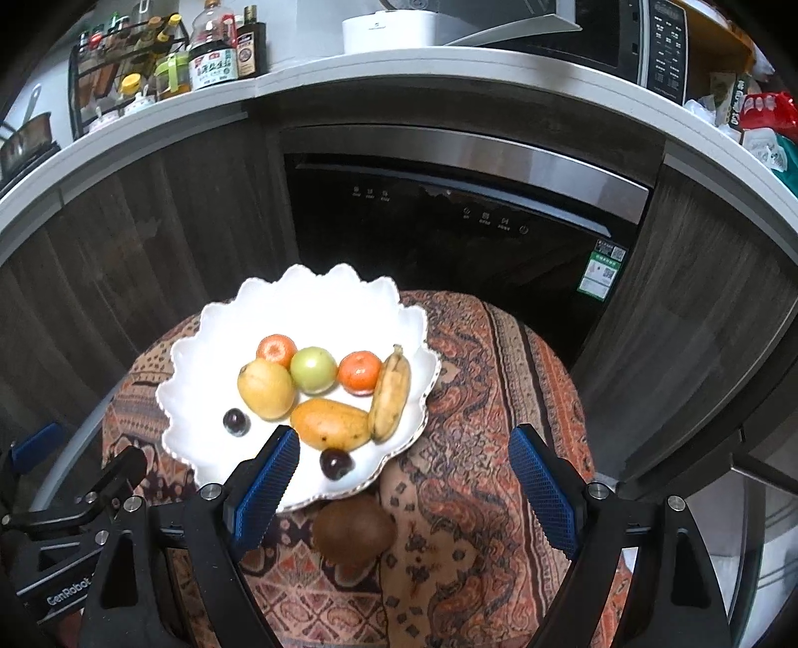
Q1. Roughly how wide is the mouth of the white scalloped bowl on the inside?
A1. 26.7 centimetres

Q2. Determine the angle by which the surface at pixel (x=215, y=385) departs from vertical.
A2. 55 degrees

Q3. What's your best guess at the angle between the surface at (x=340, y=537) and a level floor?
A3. 21 degrees

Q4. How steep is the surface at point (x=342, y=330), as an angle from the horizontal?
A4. 37 degrees

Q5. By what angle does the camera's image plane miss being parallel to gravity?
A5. 43 degrees

